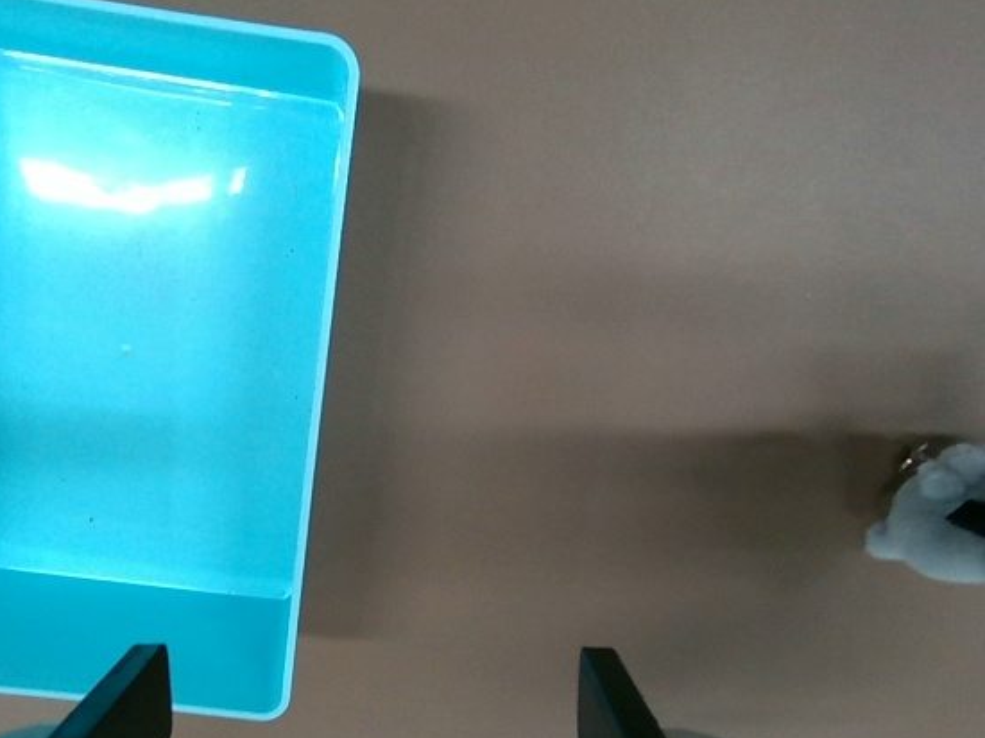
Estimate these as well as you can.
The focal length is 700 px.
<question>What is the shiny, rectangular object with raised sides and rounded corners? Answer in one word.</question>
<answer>Tray</answer>
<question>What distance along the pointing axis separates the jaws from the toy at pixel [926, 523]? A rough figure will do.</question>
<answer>Roughly 23 centimetres.</answer>
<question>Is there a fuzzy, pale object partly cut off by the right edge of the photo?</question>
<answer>Yes, a fuzzy, pale object is partly in view at the right edge.</answer>
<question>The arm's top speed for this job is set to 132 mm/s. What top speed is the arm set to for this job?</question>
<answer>The arm's top speed is set to 132 mm/s.</answer>
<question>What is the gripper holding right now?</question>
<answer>The gripper isn't holding anything.</answer>
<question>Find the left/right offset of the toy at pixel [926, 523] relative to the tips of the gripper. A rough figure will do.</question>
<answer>Looks like 30 centimetres right.</answer>
